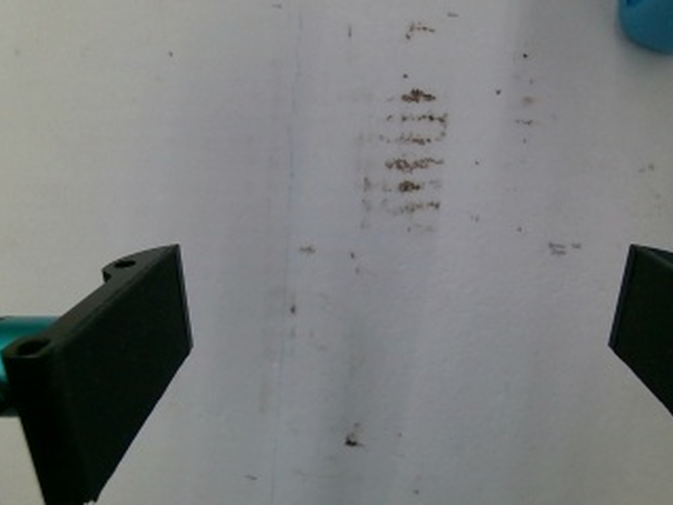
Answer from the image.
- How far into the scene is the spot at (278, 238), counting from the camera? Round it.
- The distance between the lens and the spot at (278, 238) is 23 cm.
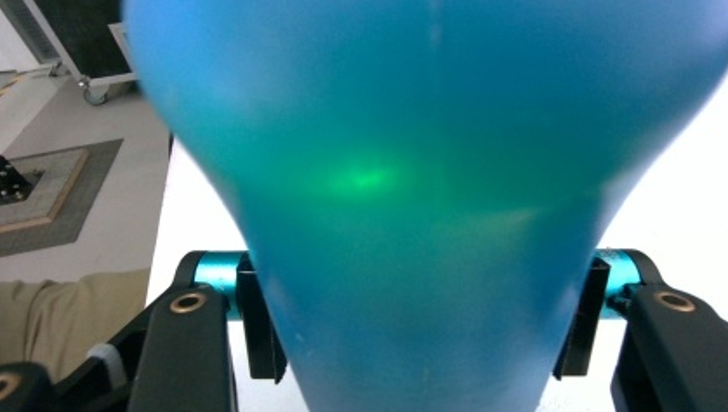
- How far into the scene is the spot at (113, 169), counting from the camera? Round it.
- The distance between the lens and the spot at (113, 169) is 142 cm.
